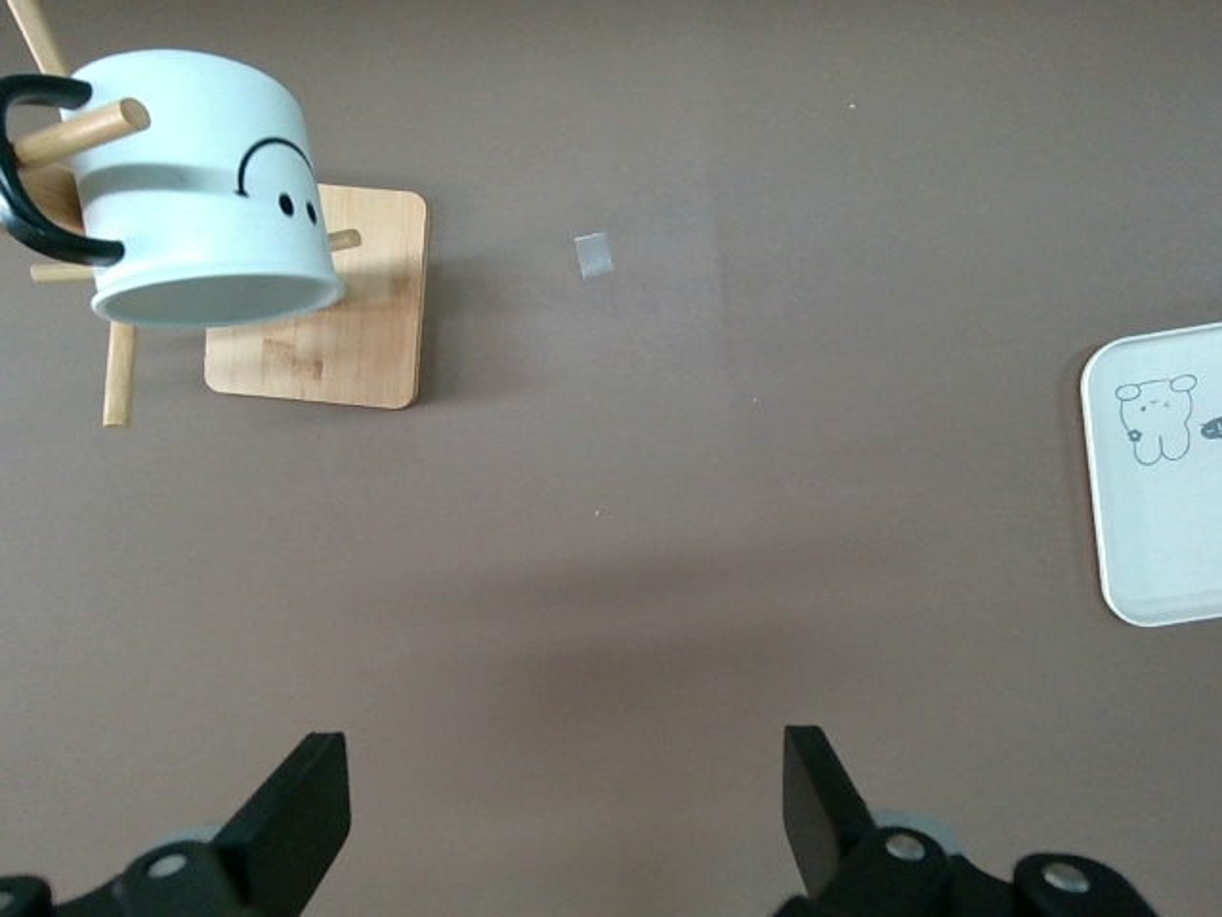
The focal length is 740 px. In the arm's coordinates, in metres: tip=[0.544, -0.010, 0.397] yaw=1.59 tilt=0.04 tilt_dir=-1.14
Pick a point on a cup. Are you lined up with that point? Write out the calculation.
Cup: pixel (201, 211)
Where the gripper would land: (625, 493)
Error right in the image ≈ -0.141 m
Error up in the image ≈ 0.146 m
Image right, in the arm's axes = (cos(yaw), sin(yaw)) = (cos(1.59), sin(1.59)) = (-0.019, 1.000)
Image up, in the arm's axes = (-sin(yaw), cos(yaw)) = (-1.000, -0.019)
Move = error right · image right + error up · image up = -0.141 · (-0.019, 1.000) + 0.146 · (-1.000, -0.019) = (-0.143, -0.144) m
Target = tip + move = (0.544, -0.010) + (-0.143, -0.144) = (0.401, -0.154) m
Length of the move = √((-0.143)² + (-0.144)²) = 0.203 m
Lined up (within 0.02 m)? 0.203 ≥ 0.02, so no
